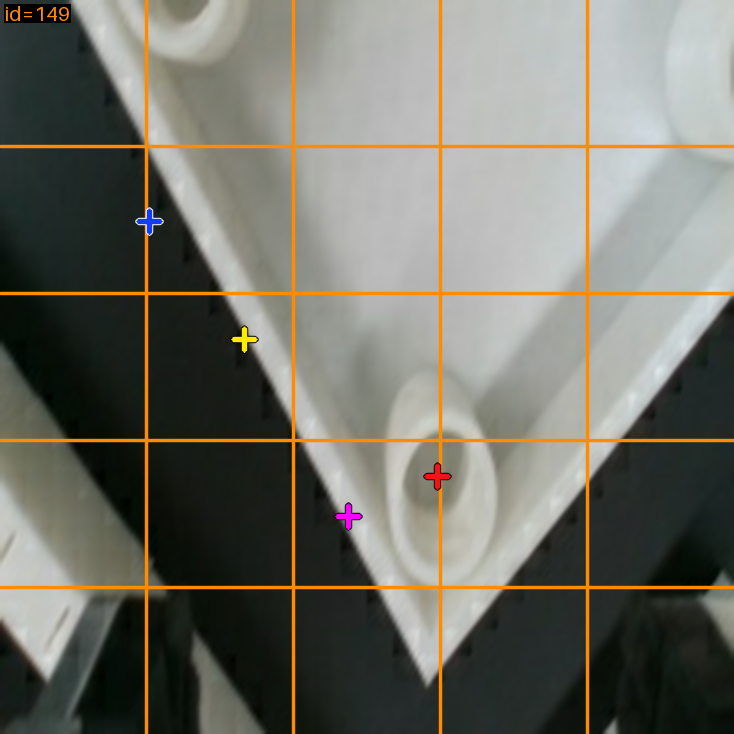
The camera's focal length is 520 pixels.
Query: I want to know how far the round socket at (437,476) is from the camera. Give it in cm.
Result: around 18.3 centimeters
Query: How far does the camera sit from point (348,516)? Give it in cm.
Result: around 14.9 centimeters
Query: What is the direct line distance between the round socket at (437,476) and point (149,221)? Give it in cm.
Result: around 10.7 centimeters
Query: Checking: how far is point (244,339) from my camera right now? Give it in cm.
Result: around 17.1 centimeters
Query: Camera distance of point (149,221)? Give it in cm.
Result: around 16.4 centimeters
